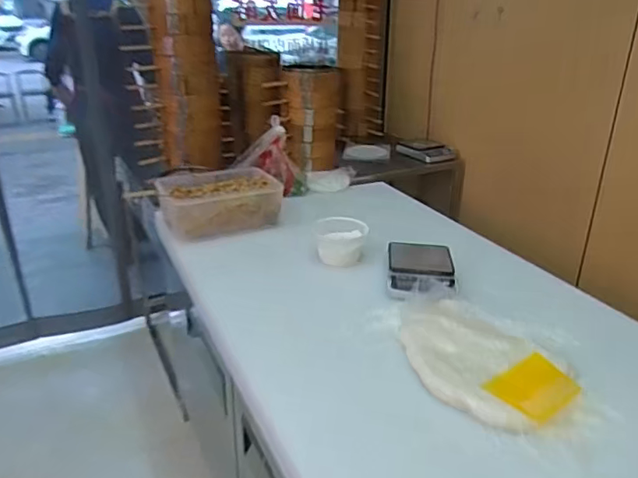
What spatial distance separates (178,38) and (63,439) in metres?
1.833

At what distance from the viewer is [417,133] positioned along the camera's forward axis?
2.288 metres

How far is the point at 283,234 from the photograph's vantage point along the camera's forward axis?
146.8cm

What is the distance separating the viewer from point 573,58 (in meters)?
1.599

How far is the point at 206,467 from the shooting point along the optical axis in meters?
1.466

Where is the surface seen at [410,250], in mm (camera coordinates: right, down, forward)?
(217, 27, 1250)

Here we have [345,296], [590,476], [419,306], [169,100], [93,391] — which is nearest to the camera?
[590,476]

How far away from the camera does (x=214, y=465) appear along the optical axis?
144.5 centimetres

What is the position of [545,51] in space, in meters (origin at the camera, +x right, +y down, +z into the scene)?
(0.735, -0.607, 1.689)

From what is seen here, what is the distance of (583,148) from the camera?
161.9cm

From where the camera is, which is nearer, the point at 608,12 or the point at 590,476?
the point at 590,476

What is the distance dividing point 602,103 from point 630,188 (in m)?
0.267

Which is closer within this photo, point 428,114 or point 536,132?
point 536,132

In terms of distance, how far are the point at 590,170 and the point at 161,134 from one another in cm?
139.0

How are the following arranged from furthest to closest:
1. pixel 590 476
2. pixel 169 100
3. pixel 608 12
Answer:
pixel 169 100 → pixel 608 12 → pixel 590 476

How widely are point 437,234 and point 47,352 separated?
1751 mm

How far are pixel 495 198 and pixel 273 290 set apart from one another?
114.8 centimetres

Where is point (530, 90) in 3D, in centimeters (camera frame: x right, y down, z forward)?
(71.9, -50.3, 176.9)

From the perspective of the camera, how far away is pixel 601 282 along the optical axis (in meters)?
1.620

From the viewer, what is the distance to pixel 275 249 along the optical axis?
1398mm

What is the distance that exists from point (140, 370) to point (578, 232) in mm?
1894

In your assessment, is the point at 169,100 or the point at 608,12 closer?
the point at 608,12

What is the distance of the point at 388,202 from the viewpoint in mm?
1733
